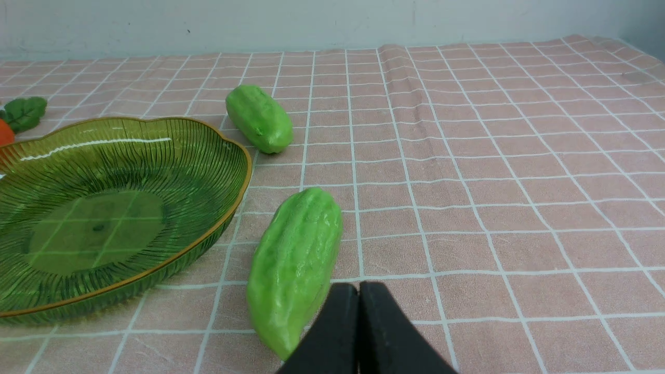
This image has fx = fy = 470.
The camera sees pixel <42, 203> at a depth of 0.408 metres.
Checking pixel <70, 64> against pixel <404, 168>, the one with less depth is pixel <404, 168>.
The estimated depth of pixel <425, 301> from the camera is 0.312 metres.
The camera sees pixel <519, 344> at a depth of 0.282 metres.
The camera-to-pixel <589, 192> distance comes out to 0.405 metres.
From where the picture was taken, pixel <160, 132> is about 0.445 metres away.
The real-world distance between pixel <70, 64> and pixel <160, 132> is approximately 0.386 metres.
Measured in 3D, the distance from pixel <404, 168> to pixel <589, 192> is 0.160 metres.
